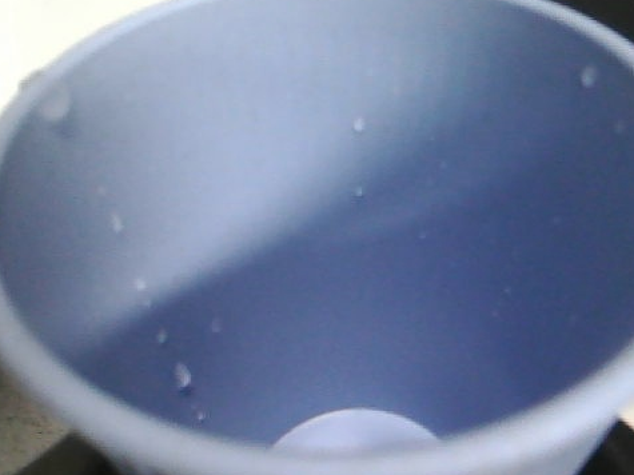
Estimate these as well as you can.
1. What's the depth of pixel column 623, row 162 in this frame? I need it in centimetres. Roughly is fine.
8 centimetres.
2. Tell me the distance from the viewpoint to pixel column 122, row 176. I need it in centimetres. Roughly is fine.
9 centimetres.
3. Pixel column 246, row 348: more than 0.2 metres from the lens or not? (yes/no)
No.
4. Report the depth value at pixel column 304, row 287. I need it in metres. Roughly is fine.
0.13 metres.
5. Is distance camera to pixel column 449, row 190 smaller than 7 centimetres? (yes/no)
No.
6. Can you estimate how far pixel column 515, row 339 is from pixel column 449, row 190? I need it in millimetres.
30 millimetres.
